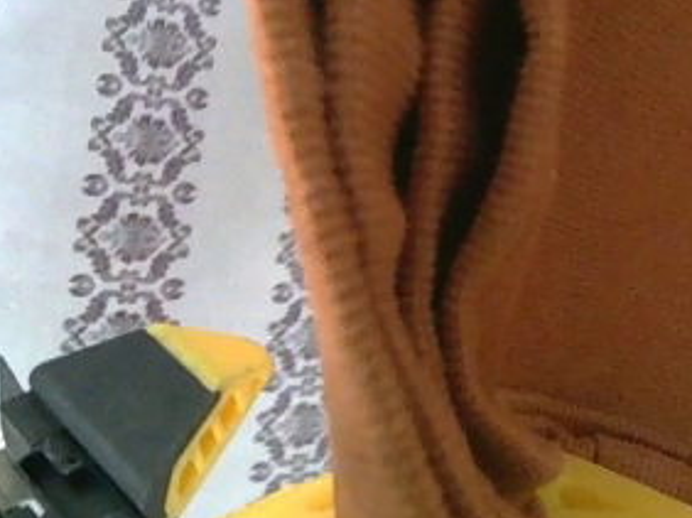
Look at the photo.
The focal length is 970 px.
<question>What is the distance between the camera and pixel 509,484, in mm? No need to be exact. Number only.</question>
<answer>82</answer>
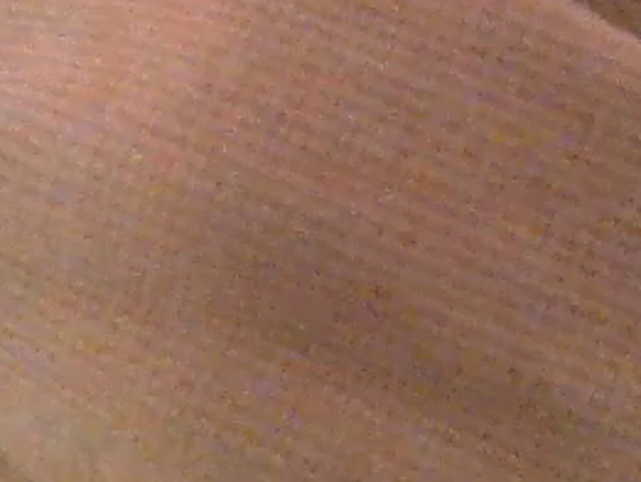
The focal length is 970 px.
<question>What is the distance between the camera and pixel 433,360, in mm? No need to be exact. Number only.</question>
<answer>53</answer>
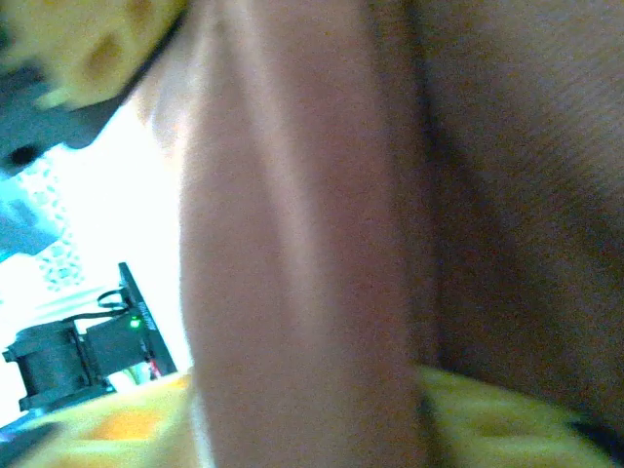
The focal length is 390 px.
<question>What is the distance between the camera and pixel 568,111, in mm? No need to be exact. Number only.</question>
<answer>61</answer>
